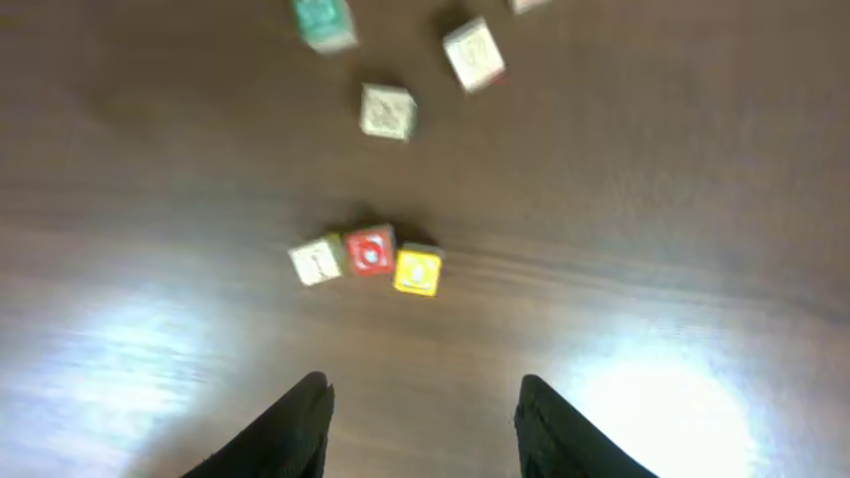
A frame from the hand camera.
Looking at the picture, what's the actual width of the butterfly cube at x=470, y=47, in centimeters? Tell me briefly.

I'd estimate 2.9cm.

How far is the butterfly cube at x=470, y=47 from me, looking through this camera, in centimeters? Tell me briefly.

27.5cm from the camera.

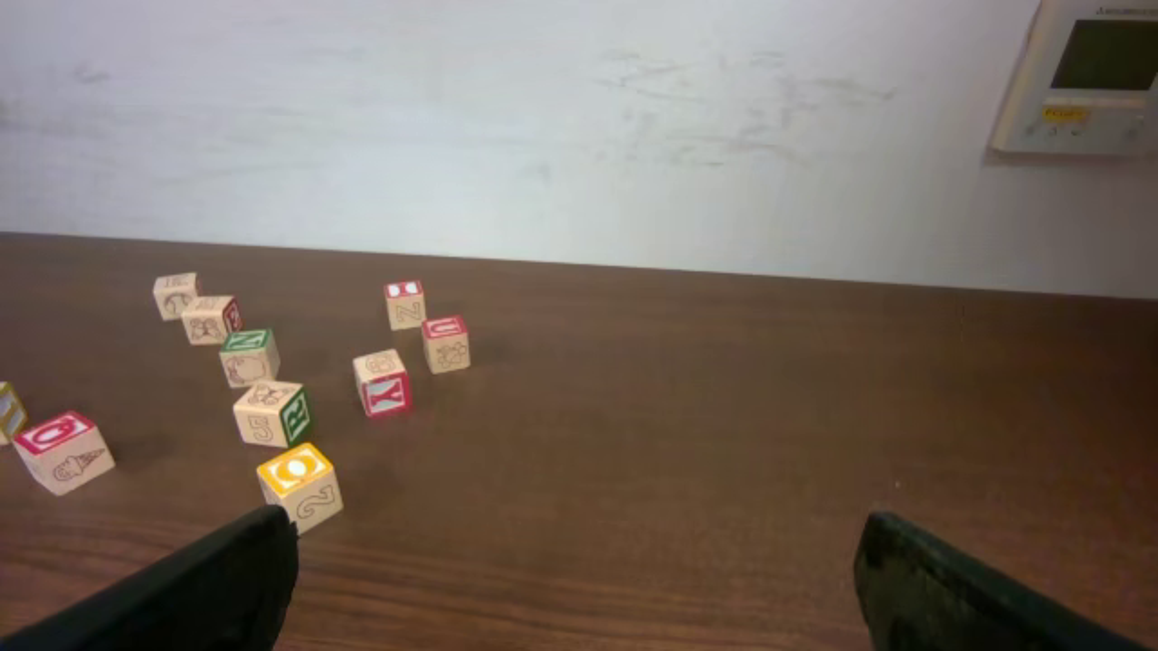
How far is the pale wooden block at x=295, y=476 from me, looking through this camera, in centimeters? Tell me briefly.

30.3cm from the camera.

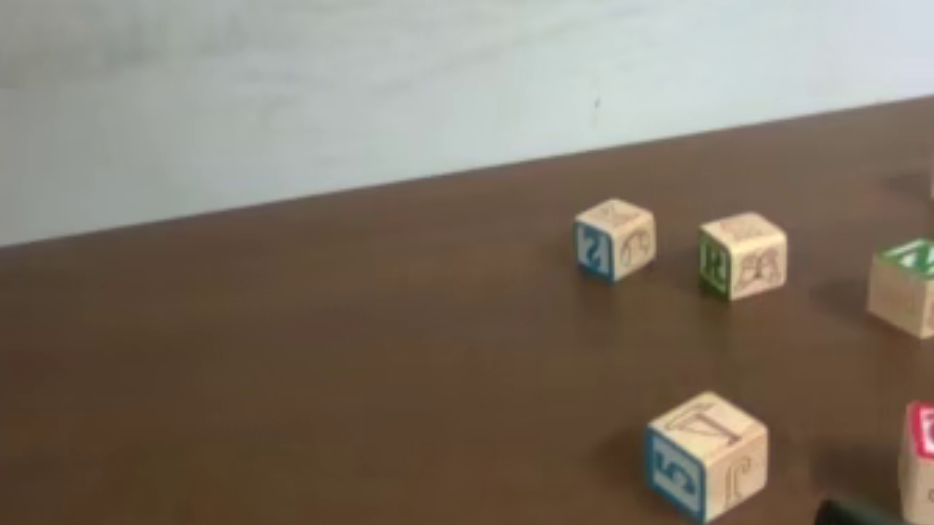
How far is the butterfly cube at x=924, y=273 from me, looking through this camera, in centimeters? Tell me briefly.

38.6cm from the camera.

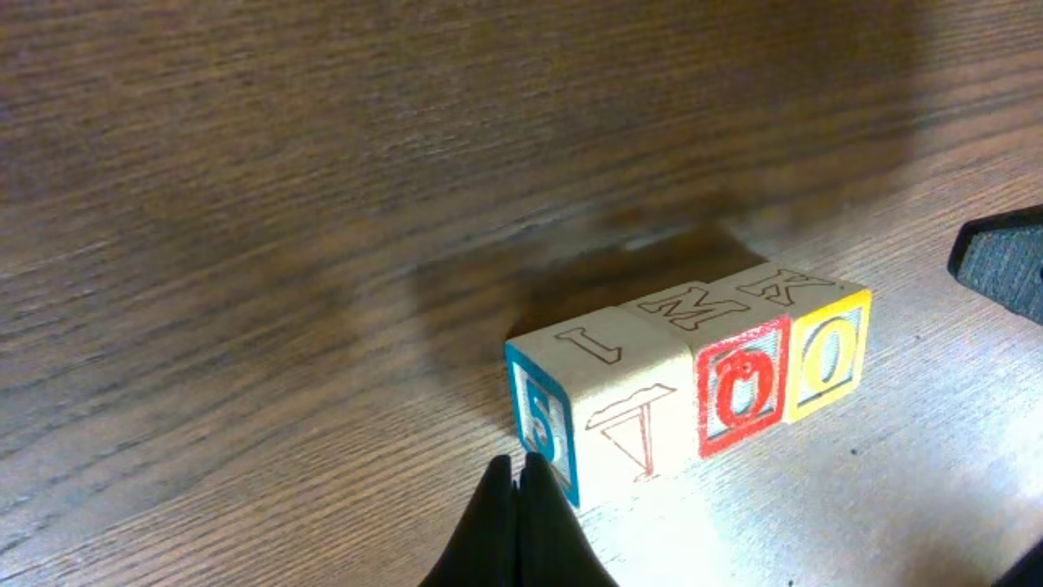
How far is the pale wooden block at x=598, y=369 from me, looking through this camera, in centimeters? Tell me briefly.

10.5cm from the camera.

